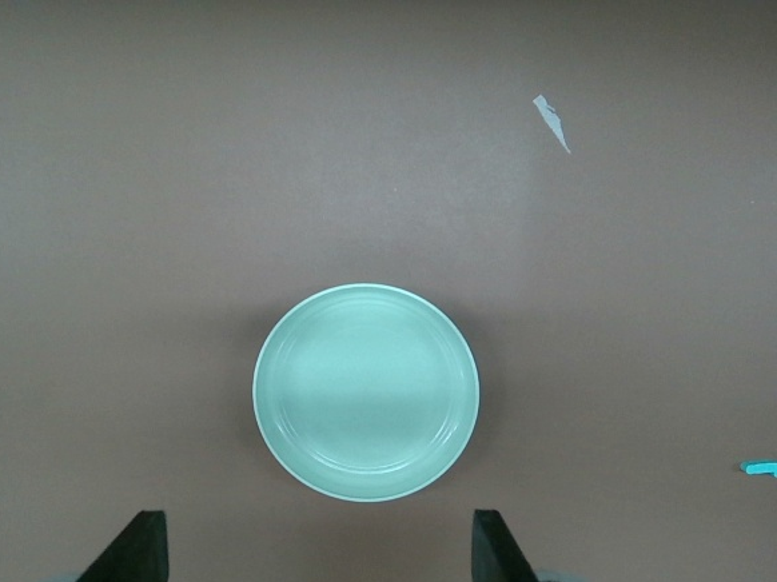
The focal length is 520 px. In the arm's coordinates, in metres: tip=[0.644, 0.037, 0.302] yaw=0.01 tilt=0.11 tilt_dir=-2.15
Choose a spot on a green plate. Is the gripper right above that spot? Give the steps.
Green plate: at (366, 390)
Going straight down, the gripper lands at: (363, 333)
Offset right in the picture ≈ 0.001 m
Offset up in the picture ≈ -0.053 m
Picture right, in the arm's axes = (cos(yaw), sin(yaw)) = (cos(0.01), sin(0.01)) = (1.000, 0.010)
Picture up, in the arm's axes = (-sin(yaw), cos(yaw)) = (-0.010, 1.000)
Move = offset right × picture right + offset up × picture up = 0.001 × (1.000, 0.010) + (-0.053) × (-0.010, 1.000) = (0.002, -0.053) m
New position = tip + move = (0.644, 0.037) + (0.002, -0.053) = (0.646, -0.016) m
Distance to move = √(0.002² + (-0.053)²) = 0.053 m
Lined up (within 0.02 m)? 0.053 ≥ 0.02, so no
